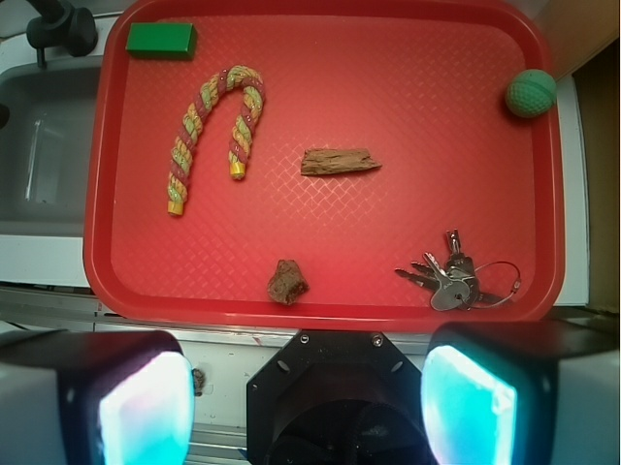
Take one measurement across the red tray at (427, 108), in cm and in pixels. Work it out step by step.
Real span ≈ 42.4 cm
Edges: (91, 166), (560, 166)
Span in the image = 560 - 91 = 469 px
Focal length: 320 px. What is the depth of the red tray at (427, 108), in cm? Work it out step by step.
Distance from the camera = focal length · real span / span in the image = 320 · 42.4 / 469 = 28.9 cm
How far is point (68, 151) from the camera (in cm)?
30.4
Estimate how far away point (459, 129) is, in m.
0.29
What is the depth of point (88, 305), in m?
0.29
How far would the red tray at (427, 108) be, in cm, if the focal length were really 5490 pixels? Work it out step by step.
Distance from the camera = focal length · real span / span in the image = 5490 · 42.4 / 469 = 496.3 cm
